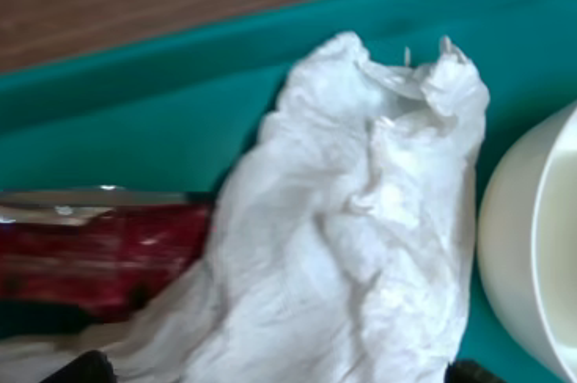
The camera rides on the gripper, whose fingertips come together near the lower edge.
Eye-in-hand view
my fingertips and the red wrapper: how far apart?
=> Approximately 6.6 centimeters
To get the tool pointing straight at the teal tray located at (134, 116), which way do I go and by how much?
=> Left: 4.8 centimeters; up: 2.2 centimeters
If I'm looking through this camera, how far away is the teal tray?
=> Approximately 17.0 centimeters
